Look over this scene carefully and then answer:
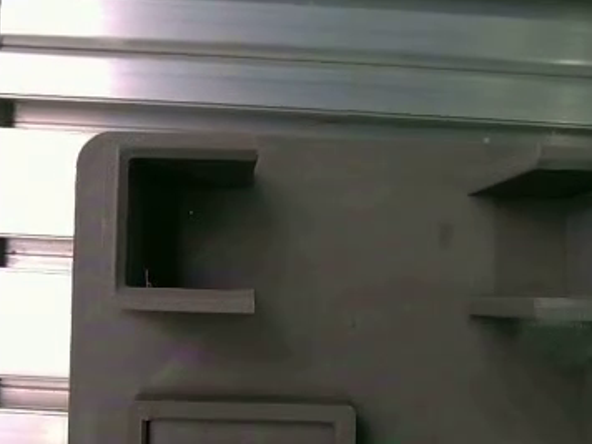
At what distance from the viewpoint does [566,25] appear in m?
0.206

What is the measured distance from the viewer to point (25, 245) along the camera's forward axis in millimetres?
182

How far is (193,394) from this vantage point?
0.571 ft

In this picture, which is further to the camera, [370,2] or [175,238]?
[370,2]

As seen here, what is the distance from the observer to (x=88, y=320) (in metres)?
0.173

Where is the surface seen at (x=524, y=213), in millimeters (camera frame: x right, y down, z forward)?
(62, -2, 190)

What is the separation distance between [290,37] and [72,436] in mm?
128

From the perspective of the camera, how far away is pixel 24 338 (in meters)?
0.177

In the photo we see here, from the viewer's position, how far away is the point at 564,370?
0.615ft

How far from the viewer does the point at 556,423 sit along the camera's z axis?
0.186 m

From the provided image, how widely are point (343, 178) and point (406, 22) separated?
0.052m

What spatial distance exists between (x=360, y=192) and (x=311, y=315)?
36mm

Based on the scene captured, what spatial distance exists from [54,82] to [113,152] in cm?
5.9

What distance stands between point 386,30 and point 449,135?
0.035 m

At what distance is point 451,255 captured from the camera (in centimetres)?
18.6

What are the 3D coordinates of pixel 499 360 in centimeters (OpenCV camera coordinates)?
(5.5, 3.8, 18.5)

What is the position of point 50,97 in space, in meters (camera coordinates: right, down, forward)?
(-0.071, -0.036, 0.185)

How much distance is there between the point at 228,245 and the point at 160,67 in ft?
0.183

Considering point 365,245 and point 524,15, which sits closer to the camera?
point 365,245

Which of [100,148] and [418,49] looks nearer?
[100,148]

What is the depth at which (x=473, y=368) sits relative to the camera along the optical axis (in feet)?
0.604
